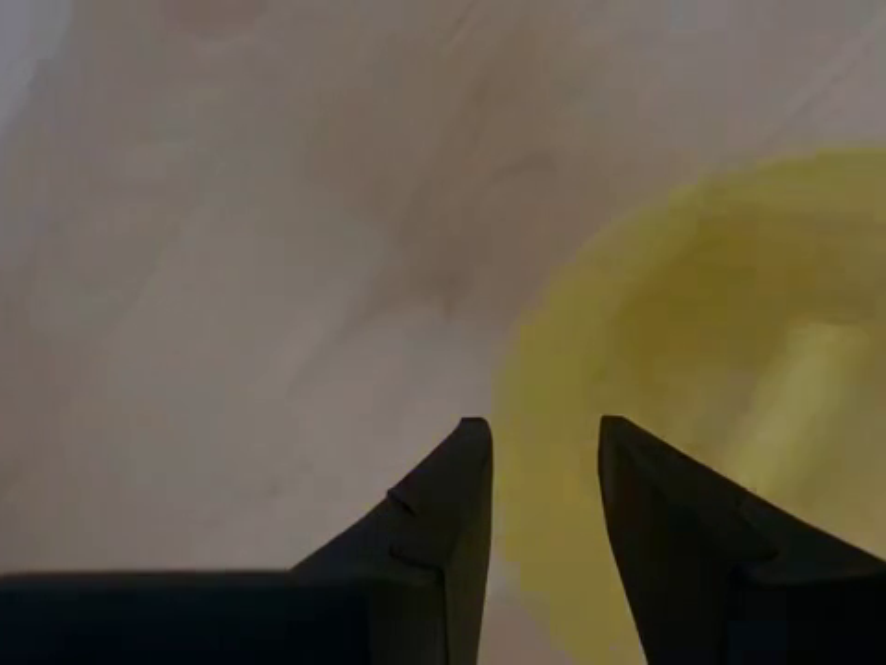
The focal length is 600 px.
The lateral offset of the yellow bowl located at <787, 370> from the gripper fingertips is 6.5 centimeters to the right.
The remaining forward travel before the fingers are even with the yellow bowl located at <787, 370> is 4.6 centimeters.
